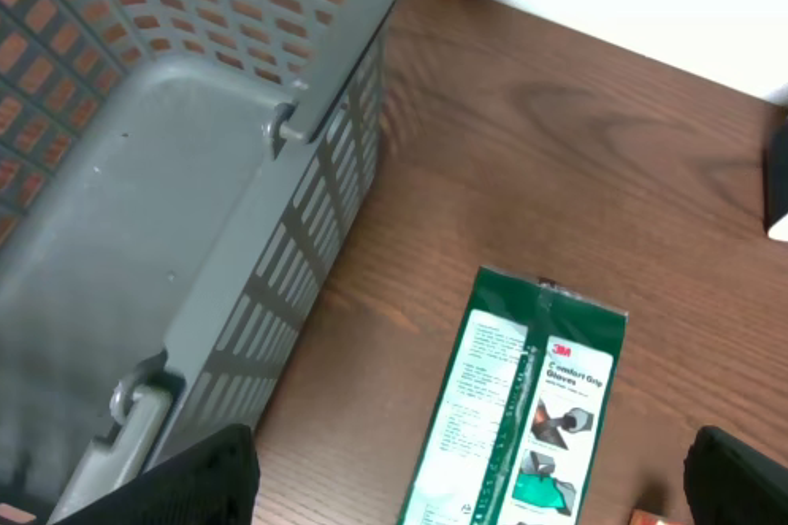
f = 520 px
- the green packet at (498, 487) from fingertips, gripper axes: Right 24 mm, then down 258 mm, then forward 217 mm.
